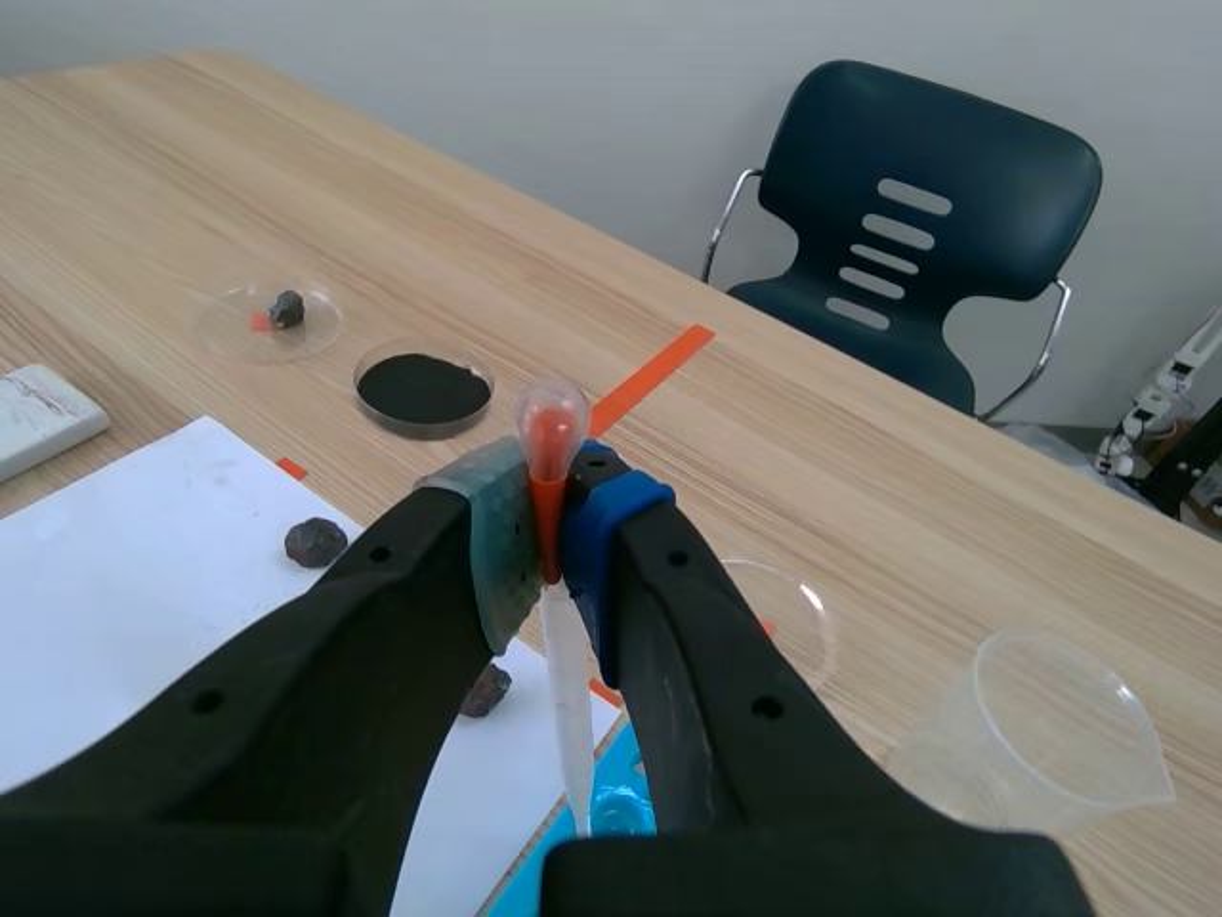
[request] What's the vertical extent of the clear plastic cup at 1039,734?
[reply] about 95 mm
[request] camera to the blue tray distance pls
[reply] about 296 mm
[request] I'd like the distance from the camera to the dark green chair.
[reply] about 1080 mm
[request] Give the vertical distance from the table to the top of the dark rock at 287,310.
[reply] about 19 mm
